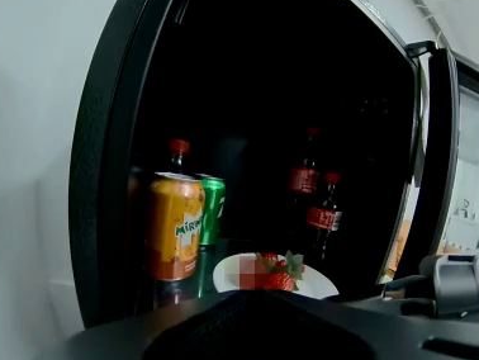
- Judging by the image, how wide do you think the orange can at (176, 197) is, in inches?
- ~2.0 inches.
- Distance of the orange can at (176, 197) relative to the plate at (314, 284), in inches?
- ~8.1 inches.
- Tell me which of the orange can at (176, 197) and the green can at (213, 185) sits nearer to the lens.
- The orange can.
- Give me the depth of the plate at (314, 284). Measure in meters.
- ~0.233 meters.
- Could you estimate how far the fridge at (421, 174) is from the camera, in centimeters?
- ~23.6 centimeters.
